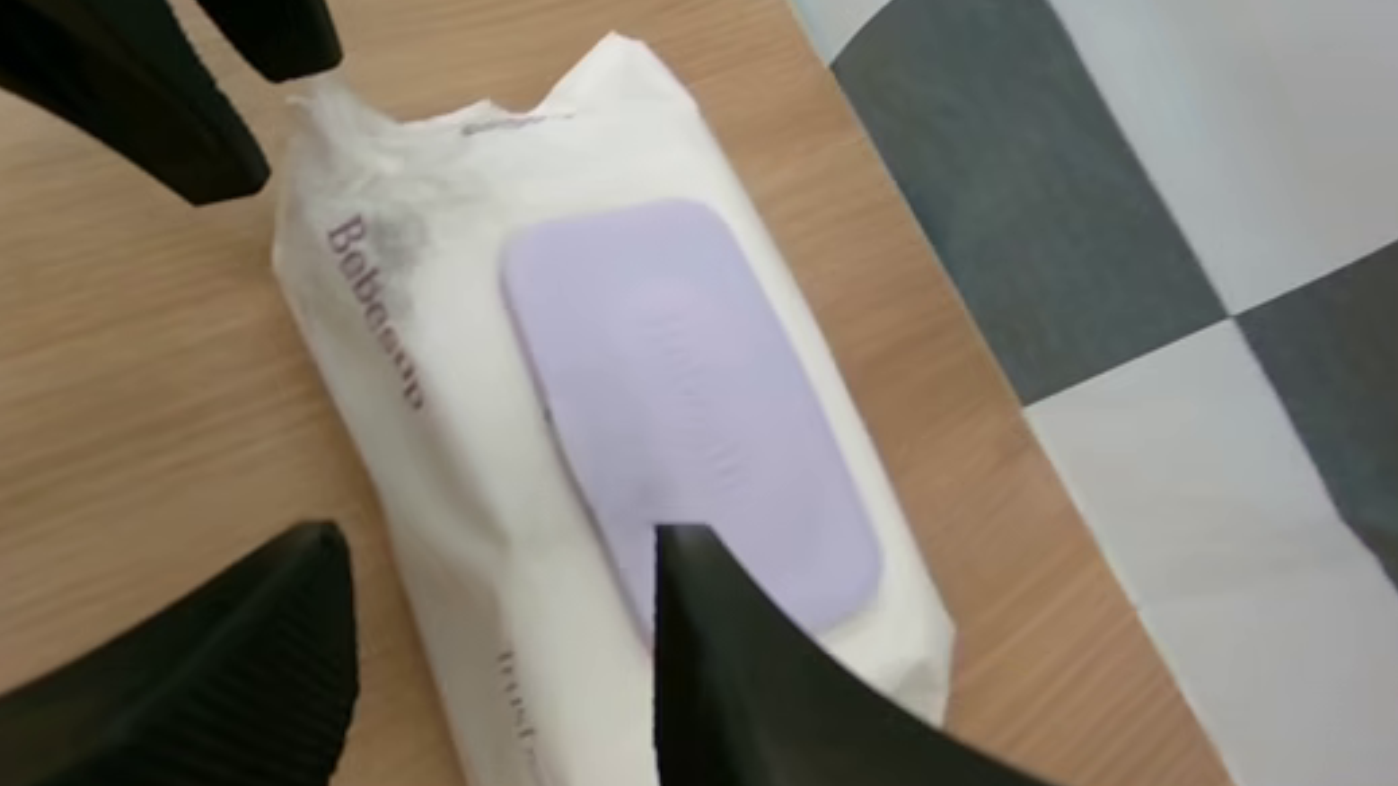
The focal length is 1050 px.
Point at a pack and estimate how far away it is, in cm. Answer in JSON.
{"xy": [405, 405], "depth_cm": 24.1}
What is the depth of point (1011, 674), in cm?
34.0
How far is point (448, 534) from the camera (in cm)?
23.4
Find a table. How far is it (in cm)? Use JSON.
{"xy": [30, 405], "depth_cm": 25.3}
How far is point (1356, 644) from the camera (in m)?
0.316
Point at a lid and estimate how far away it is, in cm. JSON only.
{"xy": [688, 405], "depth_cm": 24.7}
